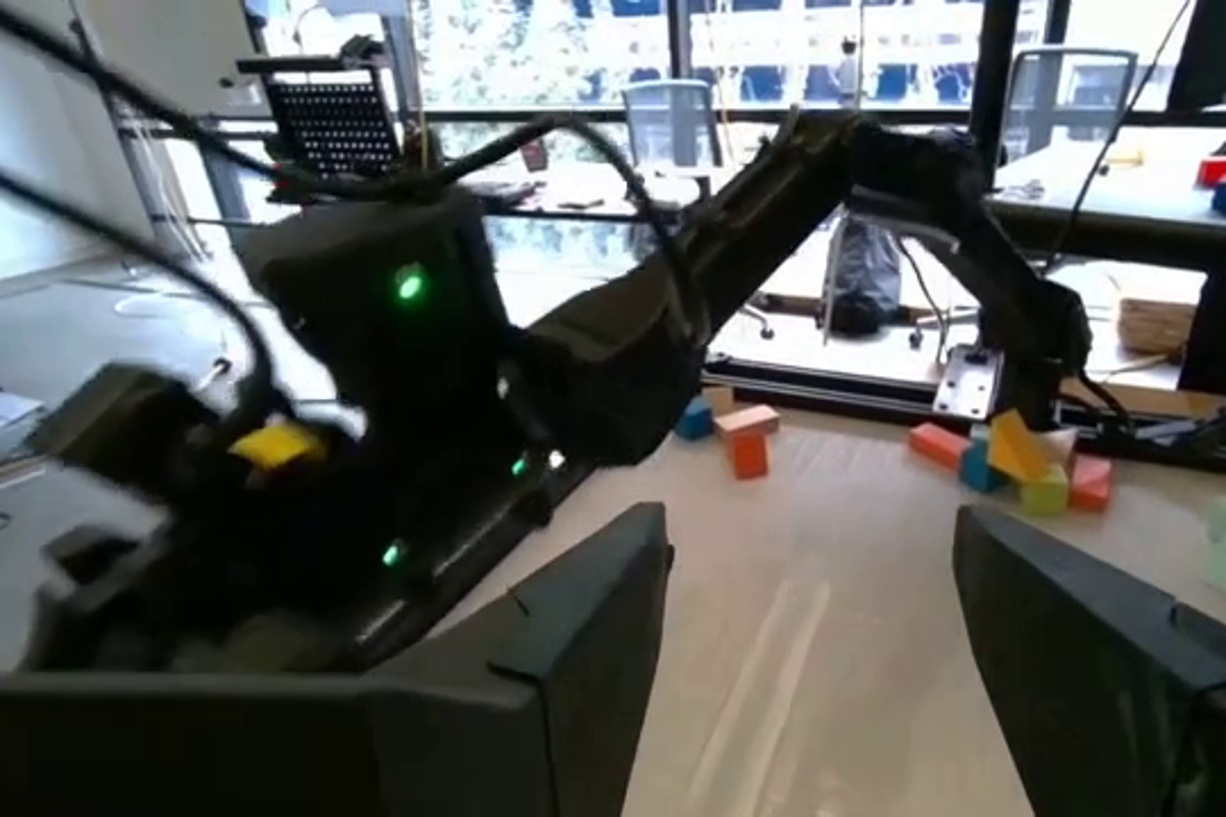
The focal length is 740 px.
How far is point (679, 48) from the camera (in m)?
3.377
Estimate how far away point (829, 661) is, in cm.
46.4
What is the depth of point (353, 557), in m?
0.238
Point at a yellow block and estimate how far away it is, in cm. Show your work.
Position in the image: (1018, 452)
Edges: (990, 423), (1036, 479)
Apparent size = sqrt((1036 - 990)**2 + (479 - 423)**2) = 72 px
True size ~ 5.8 cm
Depth = focal length * true size / apparent size = 740 * 5.8 / 72 = 59.6 cm
